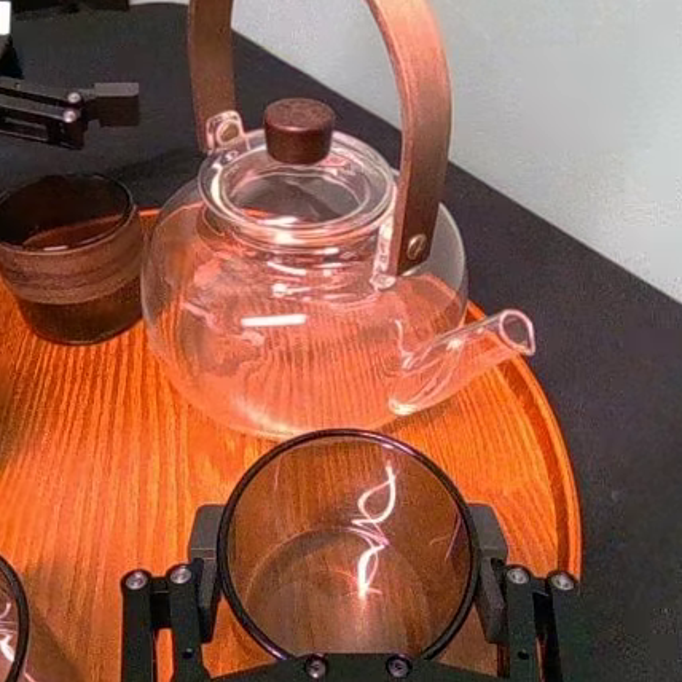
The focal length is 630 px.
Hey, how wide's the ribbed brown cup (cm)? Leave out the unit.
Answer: 6.8
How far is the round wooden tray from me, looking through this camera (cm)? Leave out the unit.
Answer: 26.0
